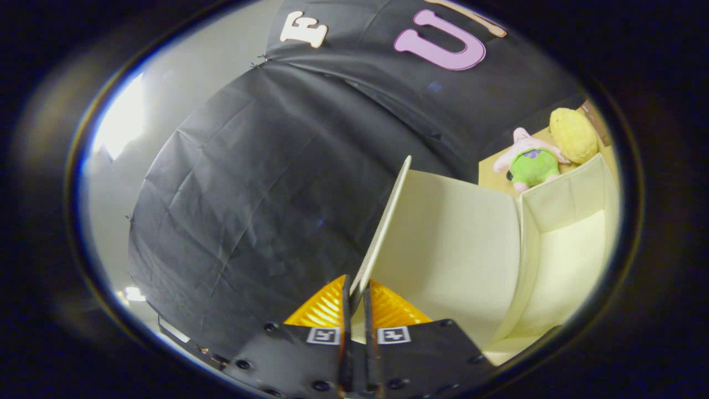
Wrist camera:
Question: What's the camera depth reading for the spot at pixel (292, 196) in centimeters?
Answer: roughly 55.9 cm

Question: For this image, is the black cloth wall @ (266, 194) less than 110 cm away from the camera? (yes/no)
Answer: yes

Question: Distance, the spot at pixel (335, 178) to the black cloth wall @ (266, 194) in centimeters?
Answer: roughly 24.2 cm

